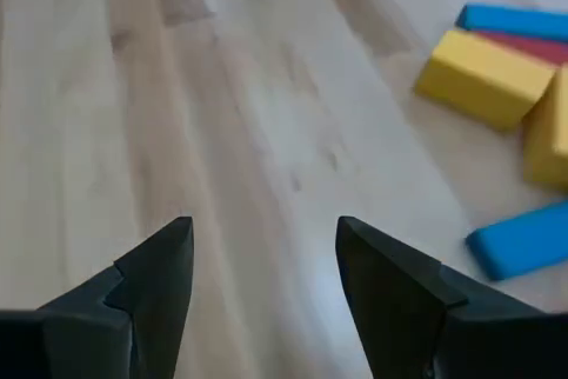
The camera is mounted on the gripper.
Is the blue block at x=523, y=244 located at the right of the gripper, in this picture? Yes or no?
Yes
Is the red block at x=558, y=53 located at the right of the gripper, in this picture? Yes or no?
Yes
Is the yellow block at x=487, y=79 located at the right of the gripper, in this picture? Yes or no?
Yes
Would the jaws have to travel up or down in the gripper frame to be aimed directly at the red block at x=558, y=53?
Up
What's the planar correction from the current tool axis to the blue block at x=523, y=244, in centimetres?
Right: 13.1 cm / down: 4.2 cm
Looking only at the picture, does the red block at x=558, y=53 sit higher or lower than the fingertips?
Higher
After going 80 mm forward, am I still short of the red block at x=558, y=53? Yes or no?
Yes
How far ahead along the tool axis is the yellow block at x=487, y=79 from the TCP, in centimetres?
12.2 cm
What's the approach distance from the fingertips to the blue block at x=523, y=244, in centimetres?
6.2 cm
